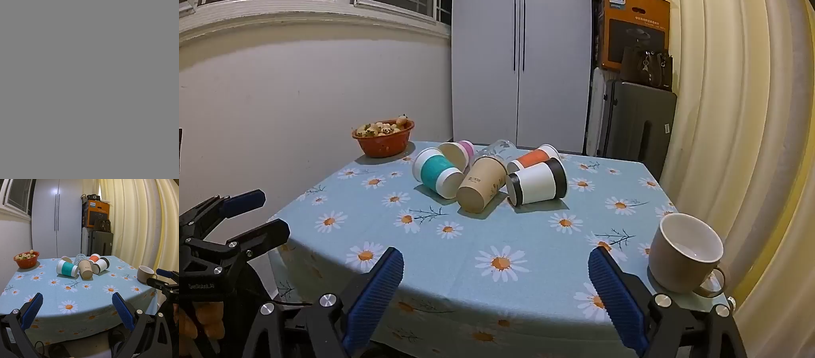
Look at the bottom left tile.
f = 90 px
Please work out how wide the brown paper cup located at x=85, y=269 is. Use metres. A rough figure will do. Answer: Approx. 0.06 m.
Which one's nearer, the teal-banded cup located at x=66, y=268 or the curtain located at x=141, y=224? Answer: The teal-banded cup.
From the camera's point of view, is the floral tablecloth located at x=55, y=287 or the orange-banded cup located at x=94, y=258 farther away? Answer: The orange-banded cup.
How far apart, point to point, are the brown paper cup located at x=85, y=269 and the teal-banded cup located at x=66, y=268, in metres? A rough figure will do. Answer: Approx. 0.09 m.
